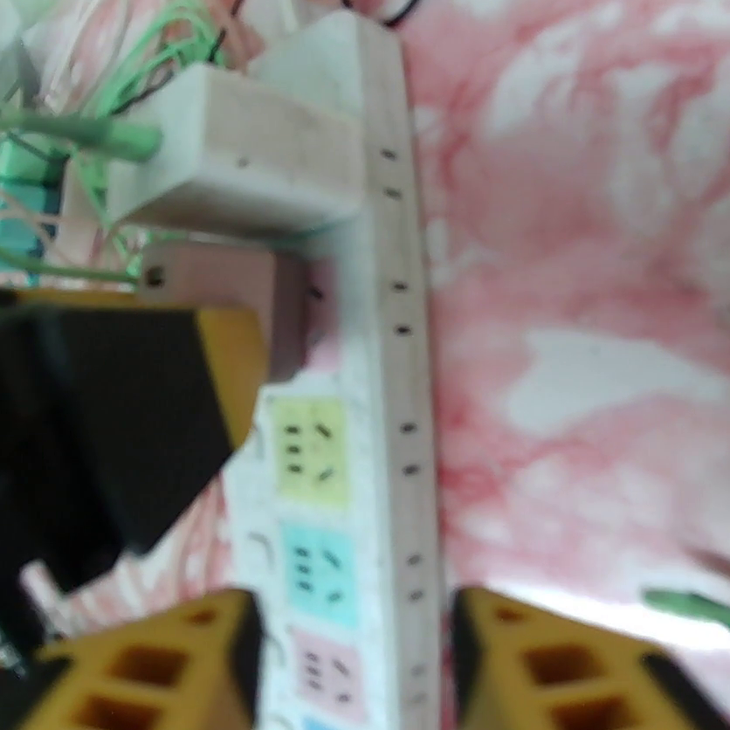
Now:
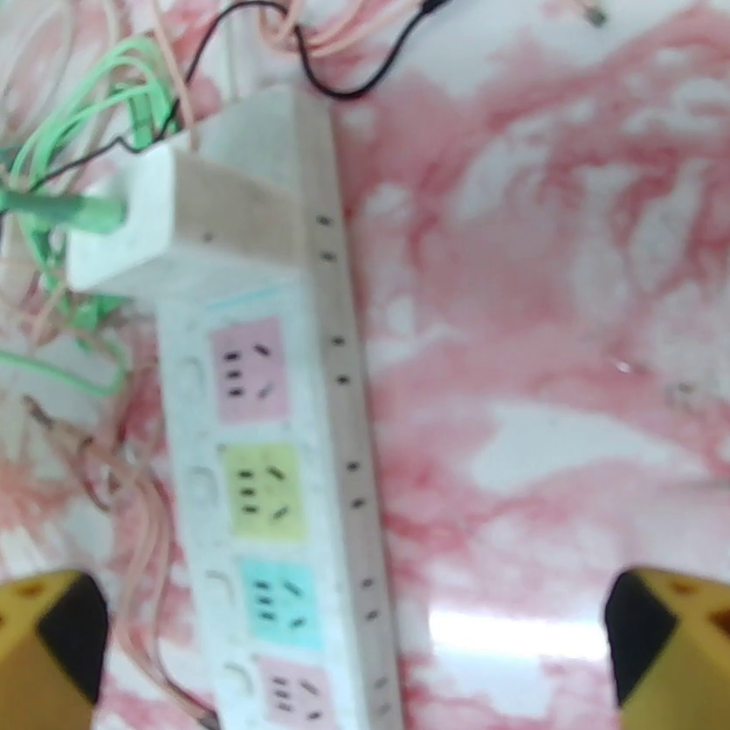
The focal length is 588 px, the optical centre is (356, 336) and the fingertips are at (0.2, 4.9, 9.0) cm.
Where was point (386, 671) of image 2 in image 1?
[425, 657]
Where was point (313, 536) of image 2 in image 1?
[356, 503]
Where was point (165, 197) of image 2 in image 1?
[196, 118]
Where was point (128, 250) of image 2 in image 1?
[161, 176]
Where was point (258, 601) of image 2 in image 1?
[297, 568]
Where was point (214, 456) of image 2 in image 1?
[262, 408]
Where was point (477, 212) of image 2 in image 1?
[507, 126]
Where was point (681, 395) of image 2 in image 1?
out of view
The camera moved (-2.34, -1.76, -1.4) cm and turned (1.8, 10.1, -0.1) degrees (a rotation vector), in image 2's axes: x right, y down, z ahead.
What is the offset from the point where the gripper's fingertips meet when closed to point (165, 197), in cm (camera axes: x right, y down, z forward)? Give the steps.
Match in image 1: (196, 118)
Lens distortion: too large to triangulate
Depth ≈ 14.0 cm
Right of the camera ≈ -4.8 cm
Down from the camera ≈ -3.5 cm
From the fingertips = (right, down, depth) - fingertips = (-4.8, -3.5, 14.0) - (0.2, 4.9, 9.0) = (-5.0, -8.4, 5.0) cm
Would closing now pinch that exact spot? no
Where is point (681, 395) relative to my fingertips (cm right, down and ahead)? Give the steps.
Match in image 1: out of view, so can't triangulate
Depth ≈ 15.1 cm
Right of the camera ≈ 9.6 cm
Down from the camera ≈ 1.8 cm
From the fingertips = (right, down, depth) - fingertips = (9.6, 1.8, 15.1) - (0.2, 4.9, 9.0) = (9.4, -3.1, 6.1) cm
Would closing now pinch that exact spot? no
